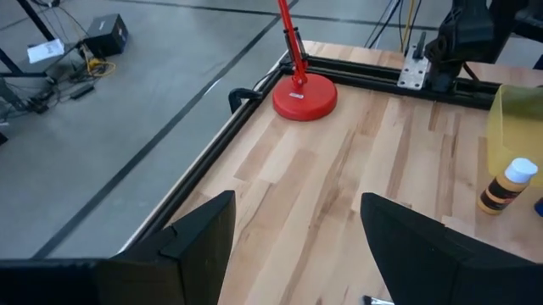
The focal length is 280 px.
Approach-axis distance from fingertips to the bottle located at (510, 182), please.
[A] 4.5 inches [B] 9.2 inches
B

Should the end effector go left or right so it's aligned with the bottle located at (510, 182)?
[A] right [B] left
A

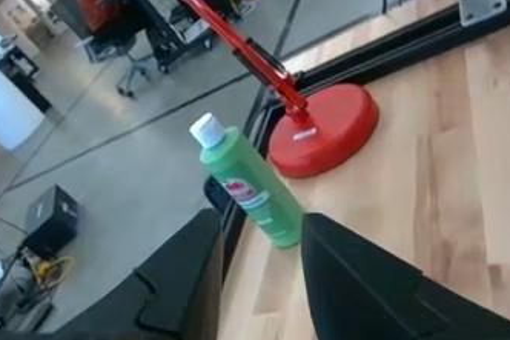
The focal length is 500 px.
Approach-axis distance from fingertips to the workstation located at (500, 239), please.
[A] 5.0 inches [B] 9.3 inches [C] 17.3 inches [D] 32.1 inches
B

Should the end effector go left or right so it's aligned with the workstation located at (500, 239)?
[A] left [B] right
B

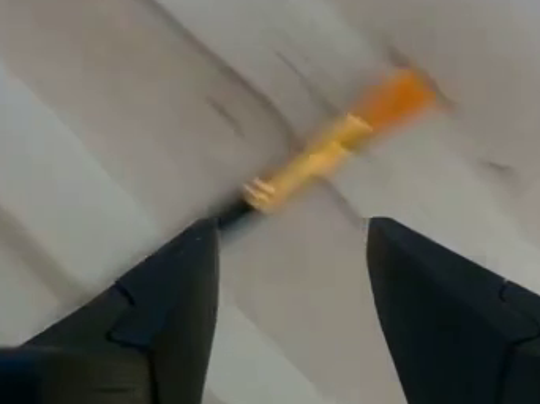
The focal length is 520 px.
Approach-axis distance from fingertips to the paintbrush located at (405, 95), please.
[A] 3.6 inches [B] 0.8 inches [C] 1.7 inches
C

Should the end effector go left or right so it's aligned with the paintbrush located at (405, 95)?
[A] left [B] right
B

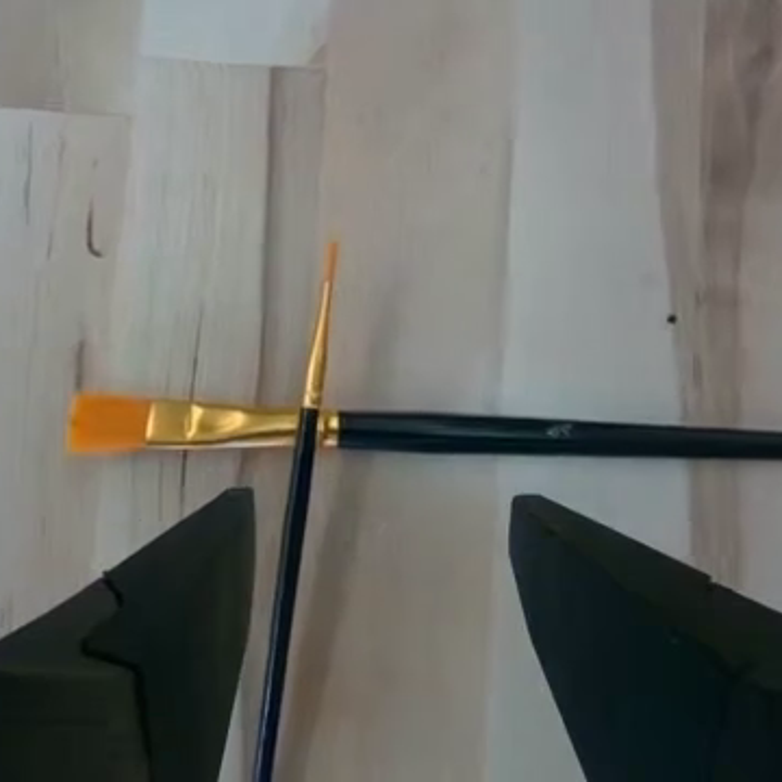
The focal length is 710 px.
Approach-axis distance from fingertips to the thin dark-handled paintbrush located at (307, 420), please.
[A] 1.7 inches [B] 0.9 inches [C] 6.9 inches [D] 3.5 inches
A

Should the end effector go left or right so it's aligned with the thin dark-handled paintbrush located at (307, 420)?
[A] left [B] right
A

